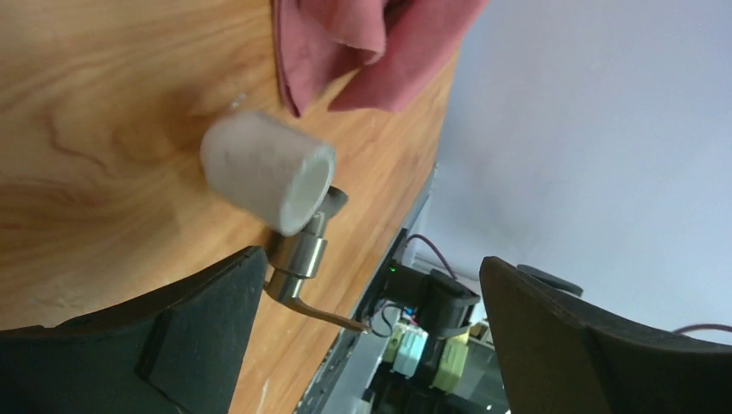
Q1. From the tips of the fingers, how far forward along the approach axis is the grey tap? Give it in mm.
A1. 30

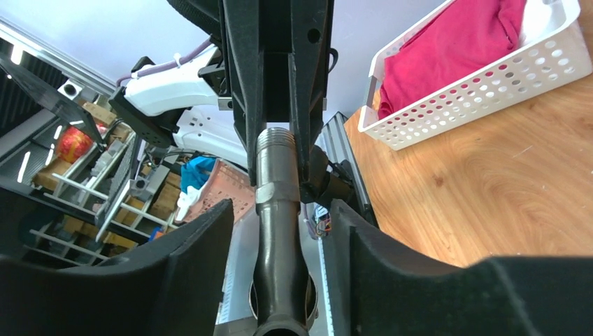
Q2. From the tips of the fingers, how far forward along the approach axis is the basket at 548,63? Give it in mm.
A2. 215

